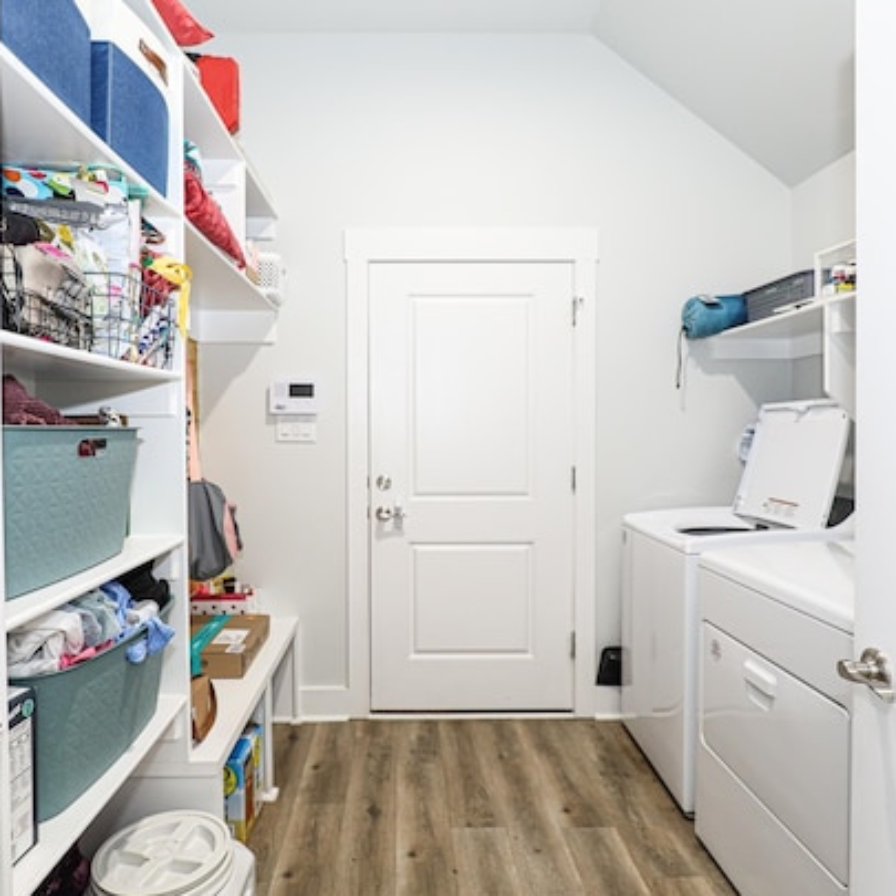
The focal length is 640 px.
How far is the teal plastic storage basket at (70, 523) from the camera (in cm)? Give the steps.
Edge pixels: (13, 425), (13, 599)
Physical size: about 28.0 cm
Size in the image = 599 - 425 = 174 px
Depth = focal length * physical size / size in the image = 640 * 28.0 / 174 = 103.0 cm
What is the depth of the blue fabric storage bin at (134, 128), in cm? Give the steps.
Edge pixels: (92, 41), (164, 196)
Physical size: about 32.7 cm
Size in the image = sqrt((164 - 92)^2 + (196 - 41)^2) = 171 px
Depth = focal length * physical size / size in the image = 640 * 32.7 / 171 = 122.4 cm
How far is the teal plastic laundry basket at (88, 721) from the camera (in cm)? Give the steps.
Edge pixels: (161, 652), (36, 822)
Physical size: about 36.1 cm
Size in the image = sqrt((161 - 36)^2 + (822 - 652)^2) = 211 px
Depth = focal length * physical size / size in the image = 640 * 36.1 / 211 = 109.5 cm
